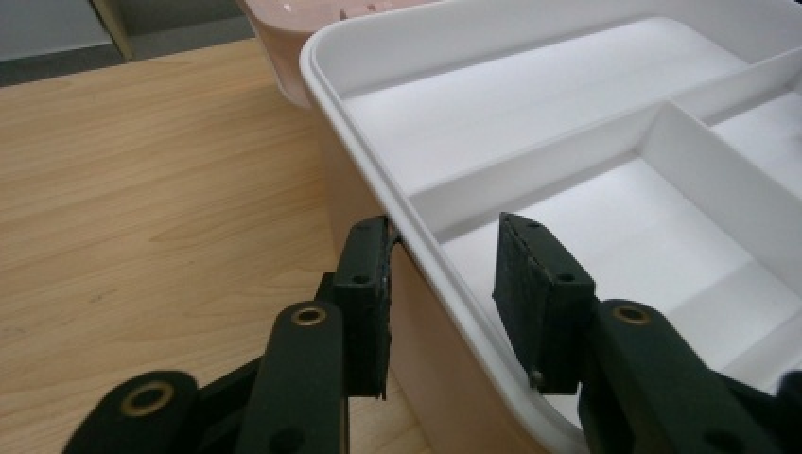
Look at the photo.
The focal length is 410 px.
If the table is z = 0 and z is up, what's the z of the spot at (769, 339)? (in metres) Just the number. 0.06
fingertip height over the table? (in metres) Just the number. 0.12
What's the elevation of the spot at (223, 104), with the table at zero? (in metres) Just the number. 0.00
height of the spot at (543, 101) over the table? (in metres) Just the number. 0.07
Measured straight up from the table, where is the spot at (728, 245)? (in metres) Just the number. 0.07
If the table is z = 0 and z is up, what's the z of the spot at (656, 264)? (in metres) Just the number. 0.06
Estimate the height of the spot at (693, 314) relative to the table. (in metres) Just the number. 0.06
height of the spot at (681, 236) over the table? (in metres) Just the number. 0.07
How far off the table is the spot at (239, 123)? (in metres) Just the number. 0.00
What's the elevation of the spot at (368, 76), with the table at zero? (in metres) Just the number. 0.08
